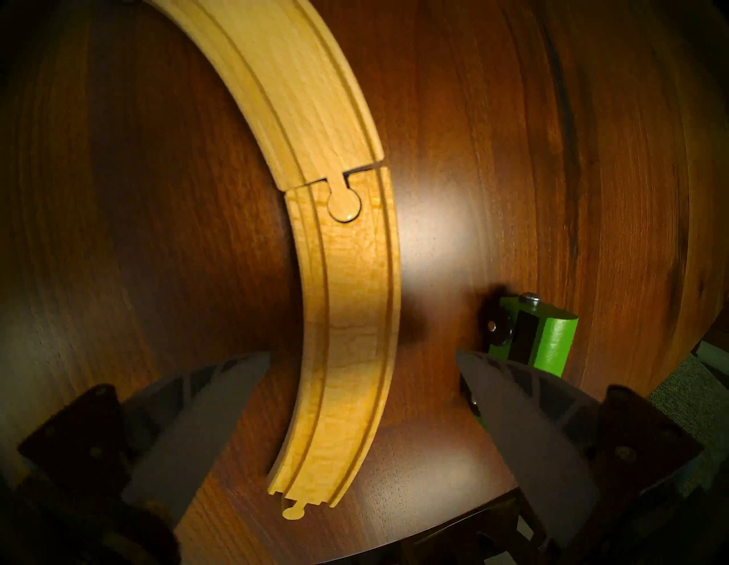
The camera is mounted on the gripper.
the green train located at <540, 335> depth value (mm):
109
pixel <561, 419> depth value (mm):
62
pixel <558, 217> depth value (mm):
139
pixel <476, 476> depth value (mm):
175
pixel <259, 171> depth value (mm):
101
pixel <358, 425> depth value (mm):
124
